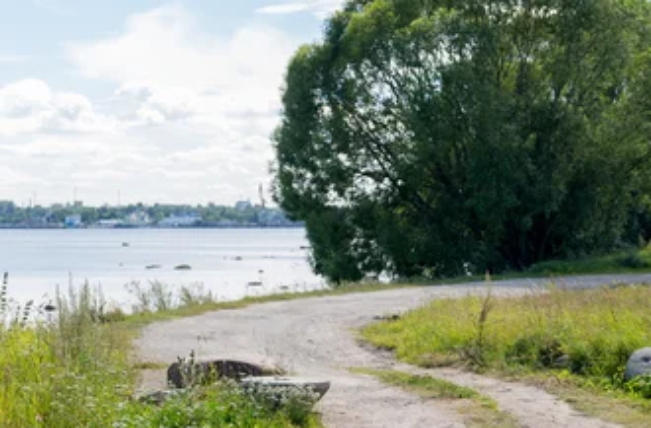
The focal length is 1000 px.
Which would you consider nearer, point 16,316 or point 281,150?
point 16,316

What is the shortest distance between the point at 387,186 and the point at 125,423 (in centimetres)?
3055

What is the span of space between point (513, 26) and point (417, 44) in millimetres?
4107

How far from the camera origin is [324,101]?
1538 inches

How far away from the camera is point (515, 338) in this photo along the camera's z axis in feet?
49.4

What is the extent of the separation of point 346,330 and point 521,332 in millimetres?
4958

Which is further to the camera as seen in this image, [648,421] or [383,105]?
[383,105]

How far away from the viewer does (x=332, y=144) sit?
38075mm

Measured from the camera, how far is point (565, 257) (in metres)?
38.1

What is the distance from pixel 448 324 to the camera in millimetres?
17077

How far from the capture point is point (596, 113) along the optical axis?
123ft

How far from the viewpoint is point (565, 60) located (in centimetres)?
3744

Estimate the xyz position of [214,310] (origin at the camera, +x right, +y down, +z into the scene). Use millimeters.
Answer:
(-2508, 2176, 22468)

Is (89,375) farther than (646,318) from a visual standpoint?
No

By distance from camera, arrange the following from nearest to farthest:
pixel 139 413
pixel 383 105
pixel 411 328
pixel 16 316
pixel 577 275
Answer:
pixel 139 413 → pixel 16 316 → pixel 411 328 → pixel 577 275 → pixel 383 105

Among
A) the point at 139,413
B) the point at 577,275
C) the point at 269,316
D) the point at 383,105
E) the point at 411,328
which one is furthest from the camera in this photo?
the point at 383,105

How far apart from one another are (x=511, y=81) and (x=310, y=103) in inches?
306

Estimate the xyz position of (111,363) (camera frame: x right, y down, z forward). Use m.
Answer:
(-2.46, 1.73, 11.47)

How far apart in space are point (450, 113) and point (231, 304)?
1556cm

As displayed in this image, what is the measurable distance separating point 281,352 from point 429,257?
21555 mm

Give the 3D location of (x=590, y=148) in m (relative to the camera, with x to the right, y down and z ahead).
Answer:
(9.83, -2.41, 37.18)

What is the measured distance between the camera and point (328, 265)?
39.8m

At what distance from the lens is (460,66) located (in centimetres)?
3614
